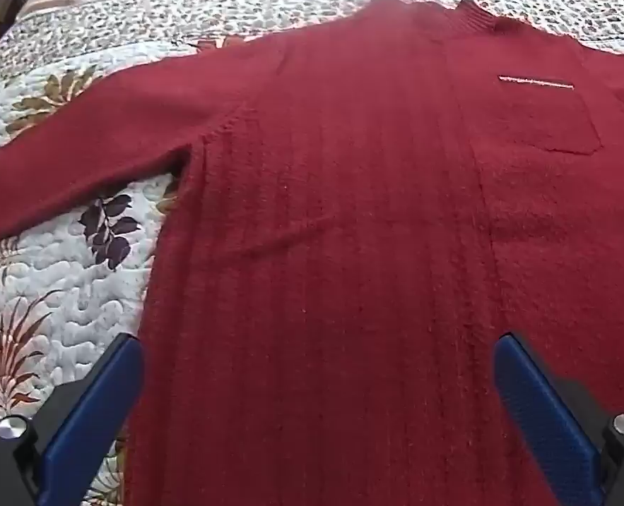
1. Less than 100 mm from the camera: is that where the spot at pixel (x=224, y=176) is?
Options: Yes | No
No
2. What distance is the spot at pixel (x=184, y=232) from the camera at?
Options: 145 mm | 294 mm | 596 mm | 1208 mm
294 mm
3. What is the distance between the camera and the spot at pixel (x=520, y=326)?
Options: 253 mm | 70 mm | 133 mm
253 mm
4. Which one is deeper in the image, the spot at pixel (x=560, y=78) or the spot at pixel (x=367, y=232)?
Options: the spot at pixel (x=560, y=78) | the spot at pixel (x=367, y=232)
the spot at pixel (x=560, y=78)
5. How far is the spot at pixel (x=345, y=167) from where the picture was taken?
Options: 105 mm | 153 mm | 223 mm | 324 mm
324 mm
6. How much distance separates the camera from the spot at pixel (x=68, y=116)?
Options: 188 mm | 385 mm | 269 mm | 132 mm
385 mm
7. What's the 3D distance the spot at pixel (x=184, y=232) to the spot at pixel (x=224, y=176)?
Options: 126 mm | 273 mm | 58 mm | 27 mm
58 mm
